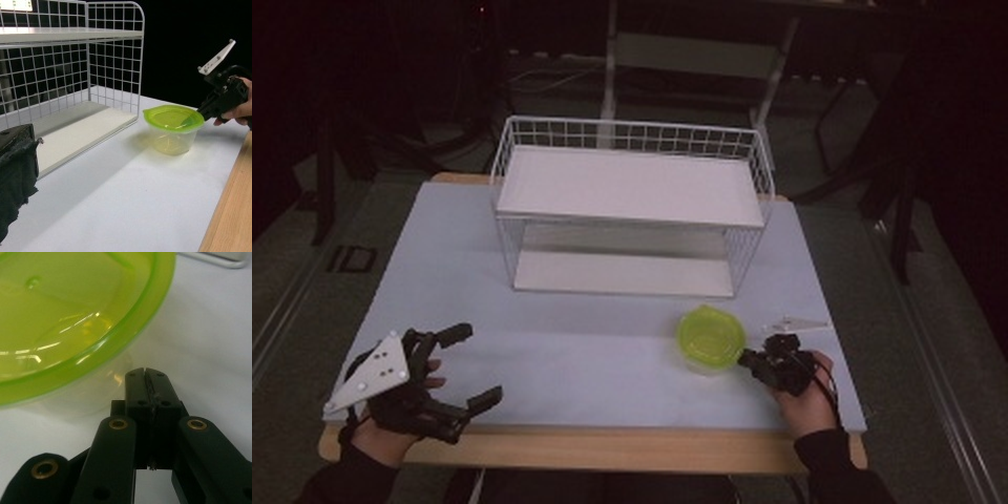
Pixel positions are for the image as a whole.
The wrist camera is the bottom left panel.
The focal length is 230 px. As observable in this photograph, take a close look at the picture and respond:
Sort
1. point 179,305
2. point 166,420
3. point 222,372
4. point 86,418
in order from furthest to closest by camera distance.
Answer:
point 179,305 → point 222,372 → point 86,418 → point 166,420

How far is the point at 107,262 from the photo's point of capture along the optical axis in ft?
0.531

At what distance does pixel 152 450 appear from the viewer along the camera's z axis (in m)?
0.078

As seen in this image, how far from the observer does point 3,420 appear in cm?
12.9

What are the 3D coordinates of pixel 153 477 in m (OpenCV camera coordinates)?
(0.013, 0.048, 0.110)

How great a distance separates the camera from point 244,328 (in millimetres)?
139

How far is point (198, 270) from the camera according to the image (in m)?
0.162

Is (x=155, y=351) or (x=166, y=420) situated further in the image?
(x=155, y=351)

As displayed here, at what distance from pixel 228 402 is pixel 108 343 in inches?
2.78

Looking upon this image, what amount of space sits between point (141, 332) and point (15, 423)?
0.293 ft

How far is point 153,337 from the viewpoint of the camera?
0.466ft

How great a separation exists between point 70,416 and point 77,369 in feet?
0.077

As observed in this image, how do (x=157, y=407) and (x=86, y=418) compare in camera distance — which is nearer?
(x=157, y=407)

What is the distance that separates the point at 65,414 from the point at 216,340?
0.317 ft

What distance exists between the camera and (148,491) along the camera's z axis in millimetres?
108

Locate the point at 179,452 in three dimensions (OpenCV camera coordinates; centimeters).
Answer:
(1.7, 2.3, 7.1)

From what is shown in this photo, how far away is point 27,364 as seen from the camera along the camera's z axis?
13.0 cm
